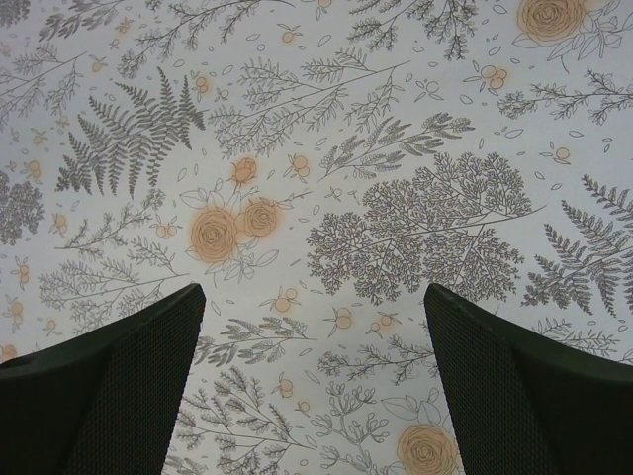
Camera distance of pixel column 504, row 179?
Options: 25.3 centimetres | 53.9 centimetres | 11.9 centimetres | 5.6 centimetres
25.3 centimetres

is the bare floral table at column 312, row 297 nearer to camera compared to pixel column 93, row 392
Options: Yes | No
No

Find the real distance, not the image one, between pixel column 93, row 392 and the bare floral table at column 312, row 297.
Options: 21.2 centimetres | 4.6 centimetres | 12.7 centimetres | 7.6 centimetres
21.2 centimetres

Distance from camera to pixel column 325, row 139: does it exceed 70 centimetres?
Options: Yes | No
No

I need to know: is pixel column 561, row 157 over 40 centimetres from the camera?
Options: No | Yes
No

how much farther is pixel column 98, row 63 compared to pixel column 449, row 98
Options: 12.6 centimetres | 7.4 centimetres | 4.3 centimetres
7.4 centimetres

depth from camera for pixel column 573, row 40
Options: 88.7 centimetres | 24.5 centimetres | 46.6 centimetres | 168.8 centimetres
24.5 centimetres

